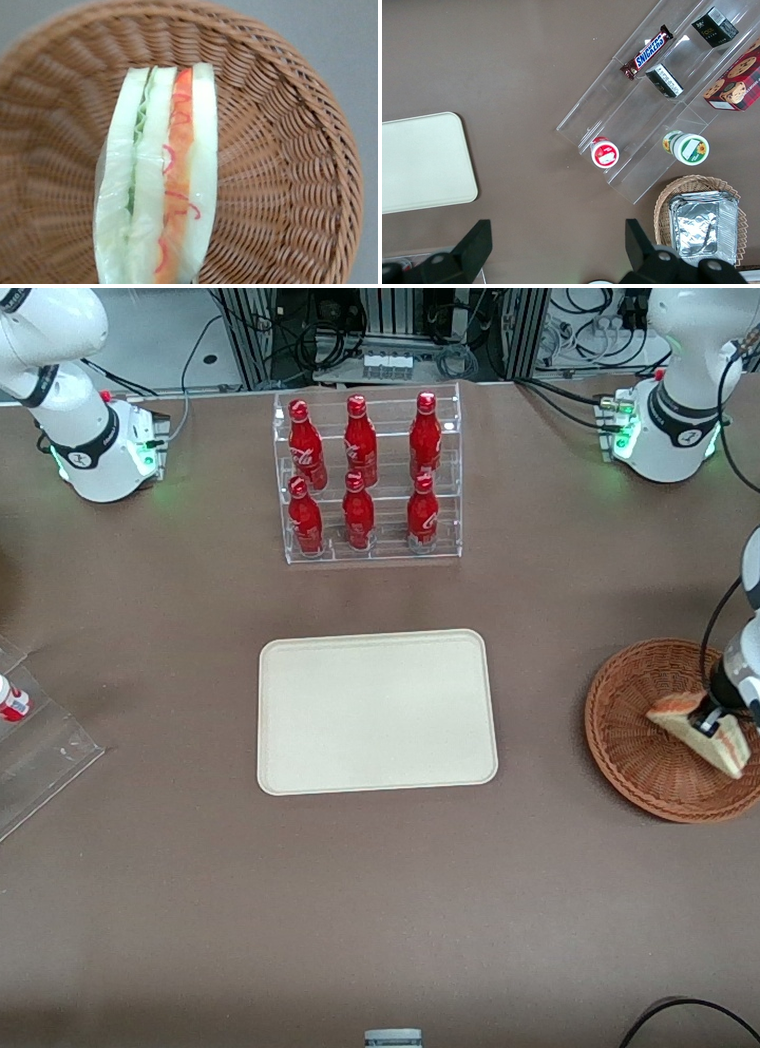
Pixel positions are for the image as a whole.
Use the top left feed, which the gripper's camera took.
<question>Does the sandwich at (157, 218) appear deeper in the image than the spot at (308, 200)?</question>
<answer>no</answer>
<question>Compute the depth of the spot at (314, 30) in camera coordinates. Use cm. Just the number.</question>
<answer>29.2</answer>
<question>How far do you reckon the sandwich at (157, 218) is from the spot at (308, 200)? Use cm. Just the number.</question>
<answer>17.5</answer>
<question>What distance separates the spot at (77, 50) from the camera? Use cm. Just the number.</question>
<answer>25.4</answer>
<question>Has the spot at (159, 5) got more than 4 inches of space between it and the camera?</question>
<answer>yes</answer>
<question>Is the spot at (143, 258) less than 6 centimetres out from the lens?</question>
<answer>no</answer>
